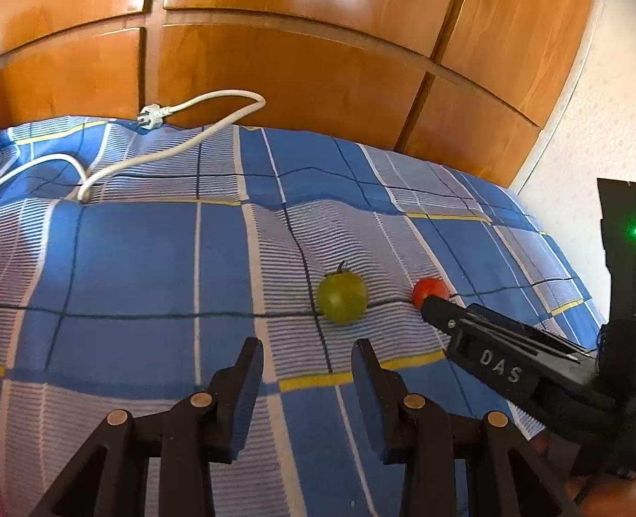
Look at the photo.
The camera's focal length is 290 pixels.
* **shallower of pixel (208, 134) and pixel (141, 354):** pixel (141, 354)
* **distance from camera to pixel (486, 98) (cm):** 38.9
* **distance to pixel (328, 106) minus distance to pixel (313, 331) (cm):** 18.0
* **pixel (277, 311) range from camera (cm):** 17.9
* **pixel (190, 116) z-depth (cm):** 30.3
* **distance from pixel (313, 331) to pixel (141, 354) (cm):** 10.6
